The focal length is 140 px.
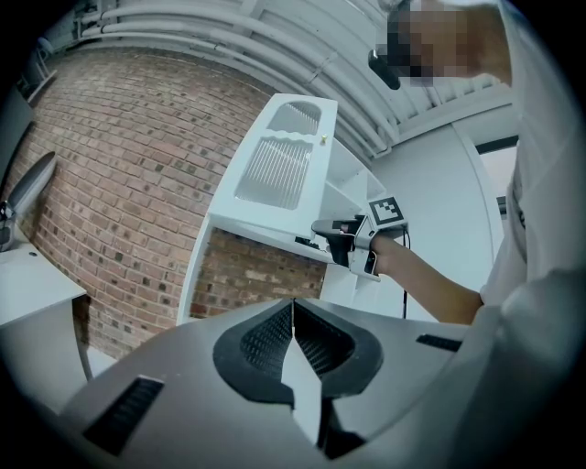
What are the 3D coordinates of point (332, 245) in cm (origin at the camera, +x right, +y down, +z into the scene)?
(9.6, 3.0, 31.7)

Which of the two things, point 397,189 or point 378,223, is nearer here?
point 378,223

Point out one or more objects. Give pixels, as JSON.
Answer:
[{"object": "door", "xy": [274, 174]}]

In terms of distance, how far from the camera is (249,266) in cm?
70.9

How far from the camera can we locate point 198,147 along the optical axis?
1.987 feet

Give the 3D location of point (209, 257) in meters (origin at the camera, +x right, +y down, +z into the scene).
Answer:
(-0.404, 0.125, 0.610)

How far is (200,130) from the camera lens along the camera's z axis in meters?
0.609

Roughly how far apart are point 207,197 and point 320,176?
22.54 inches

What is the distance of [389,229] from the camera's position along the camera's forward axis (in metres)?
0.228

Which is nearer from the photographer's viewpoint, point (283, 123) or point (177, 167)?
point (283, 123)

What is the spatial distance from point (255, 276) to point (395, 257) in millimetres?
667

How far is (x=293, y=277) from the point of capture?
840 mm

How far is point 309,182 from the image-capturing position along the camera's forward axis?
36.6cm

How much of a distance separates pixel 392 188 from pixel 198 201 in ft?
5.362

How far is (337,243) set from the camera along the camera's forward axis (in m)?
0.304

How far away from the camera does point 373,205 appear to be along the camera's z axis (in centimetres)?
23.8

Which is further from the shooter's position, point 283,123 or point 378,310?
point 378,310

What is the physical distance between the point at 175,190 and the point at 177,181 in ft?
0.161
